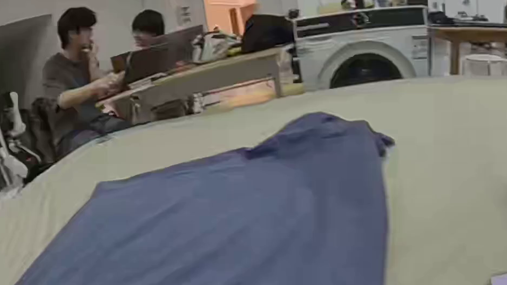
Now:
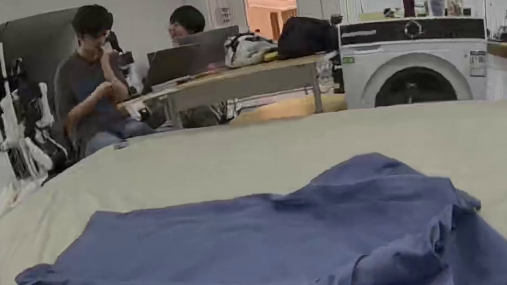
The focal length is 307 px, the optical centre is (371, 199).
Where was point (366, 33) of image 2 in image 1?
[319, 26]
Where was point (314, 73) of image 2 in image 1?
[275, 65]
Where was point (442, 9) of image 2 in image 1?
[387, 1]
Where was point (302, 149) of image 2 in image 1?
[266, 122]
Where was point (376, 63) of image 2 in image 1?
[329, 52]
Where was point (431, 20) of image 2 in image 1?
[377, 11]
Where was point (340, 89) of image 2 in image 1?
[298, 79]
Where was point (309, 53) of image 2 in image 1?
[270, 46]
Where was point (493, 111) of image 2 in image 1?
[427, 85]
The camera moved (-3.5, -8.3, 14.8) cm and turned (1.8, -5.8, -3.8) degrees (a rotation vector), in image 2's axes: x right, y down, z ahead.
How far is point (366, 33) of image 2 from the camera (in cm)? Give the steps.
Same point in image 1: (319, 26)
Lens distortion: too large to triangulate
Estimated depth ≈ 108.4 cm
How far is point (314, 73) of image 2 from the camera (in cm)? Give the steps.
Same point in image 1: (275, 65)
Lens distortion: too large to triangulate
Estimated depth ≈ 108.6 cm
